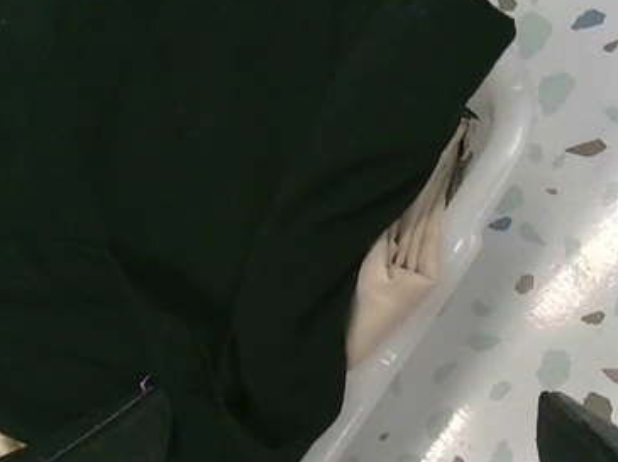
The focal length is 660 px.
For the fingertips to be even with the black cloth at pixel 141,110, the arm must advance 11.9cm.
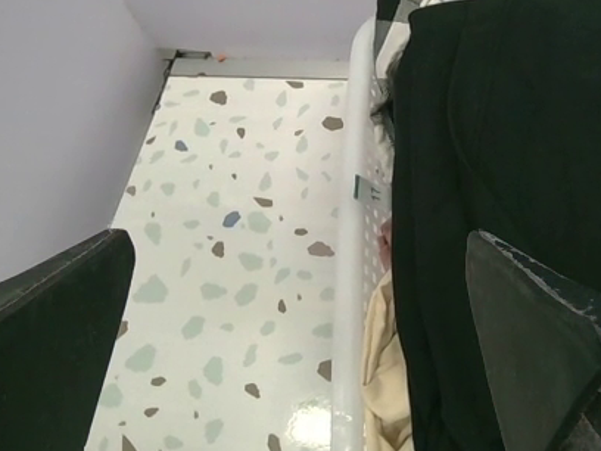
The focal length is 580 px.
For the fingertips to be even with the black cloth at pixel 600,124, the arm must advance 10.4cm.
